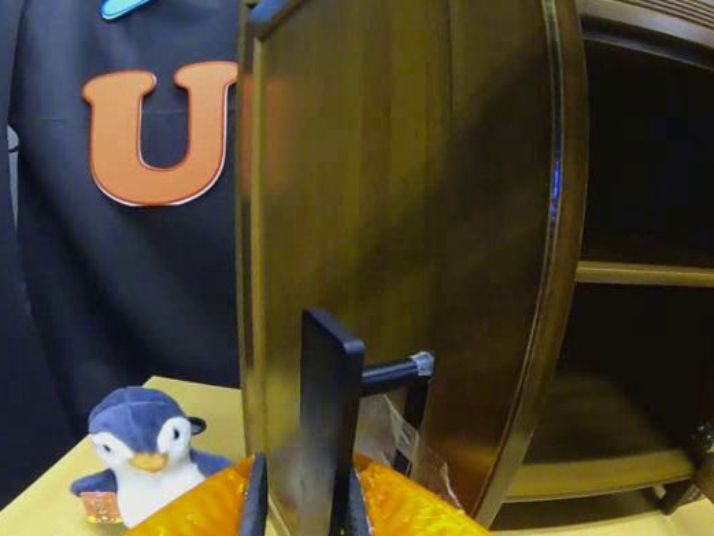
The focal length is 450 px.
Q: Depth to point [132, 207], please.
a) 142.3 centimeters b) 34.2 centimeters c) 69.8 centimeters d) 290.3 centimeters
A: c
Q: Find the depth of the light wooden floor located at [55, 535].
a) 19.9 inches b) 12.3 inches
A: b
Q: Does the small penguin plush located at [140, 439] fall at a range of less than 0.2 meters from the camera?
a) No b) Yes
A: a
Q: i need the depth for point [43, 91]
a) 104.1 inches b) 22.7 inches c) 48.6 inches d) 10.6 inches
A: b
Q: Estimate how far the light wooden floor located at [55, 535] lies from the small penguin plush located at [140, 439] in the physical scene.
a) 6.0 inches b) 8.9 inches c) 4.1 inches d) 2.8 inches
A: b
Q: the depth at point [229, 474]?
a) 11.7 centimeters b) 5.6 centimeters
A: a
